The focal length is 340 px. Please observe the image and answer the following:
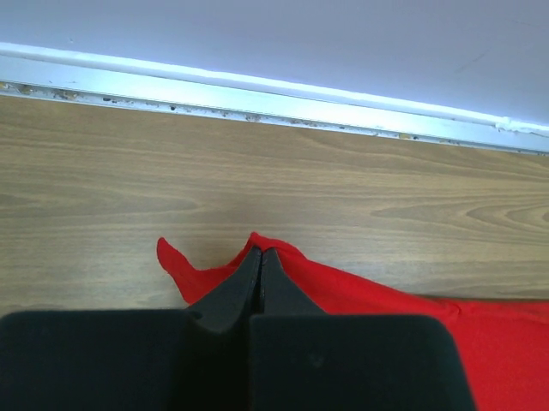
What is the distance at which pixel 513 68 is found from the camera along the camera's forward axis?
258mm

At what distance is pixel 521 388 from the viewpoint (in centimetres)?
28.5

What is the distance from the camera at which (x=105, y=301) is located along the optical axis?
0.237 metres

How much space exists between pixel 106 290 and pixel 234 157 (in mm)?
136

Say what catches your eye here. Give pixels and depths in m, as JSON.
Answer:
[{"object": "metal rail", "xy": [257, 90], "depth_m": 0.284}, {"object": "bright red t-shirt", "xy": [386, 300], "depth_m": 0.255}]

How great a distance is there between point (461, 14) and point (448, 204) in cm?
16.3

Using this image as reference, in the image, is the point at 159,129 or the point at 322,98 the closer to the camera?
the point at 159,129

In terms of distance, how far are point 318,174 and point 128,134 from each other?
15.4cm

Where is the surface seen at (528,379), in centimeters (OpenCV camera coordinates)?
(21.8, 14.8, 28.8)

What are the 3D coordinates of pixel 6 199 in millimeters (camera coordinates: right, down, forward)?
(-188, -7, 230)

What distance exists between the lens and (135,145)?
25.4cm

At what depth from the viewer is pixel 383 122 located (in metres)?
0.307

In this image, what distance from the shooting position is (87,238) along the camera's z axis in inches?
9.41

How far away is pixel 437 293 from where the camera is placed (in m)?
0.297

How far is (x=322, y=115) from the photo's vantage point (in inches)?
11.59

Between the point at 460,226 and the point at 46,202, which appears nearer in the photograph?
the point at 46,202

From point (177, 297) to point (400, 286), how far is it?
0.186m

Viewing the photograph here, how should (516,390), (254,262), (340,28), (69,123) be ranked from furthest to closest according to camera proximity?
(516,390)
(69,123)
(340,28)
(254,262)
